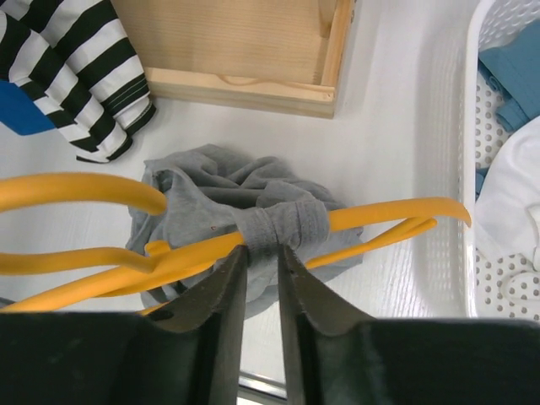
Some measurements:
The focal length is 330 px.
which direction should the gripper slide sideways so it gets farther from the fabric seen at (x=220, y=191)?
Right

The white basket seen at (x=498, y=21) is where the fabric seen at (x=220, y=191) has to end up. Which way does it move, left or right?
Right

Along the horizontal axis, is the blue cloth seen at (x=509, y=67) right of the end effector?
Yes

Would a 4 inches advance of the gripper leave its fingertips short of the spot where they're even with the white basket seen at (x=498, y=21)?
Yes

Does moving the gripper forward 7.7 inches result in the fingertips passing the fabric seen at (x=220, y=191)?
Yes

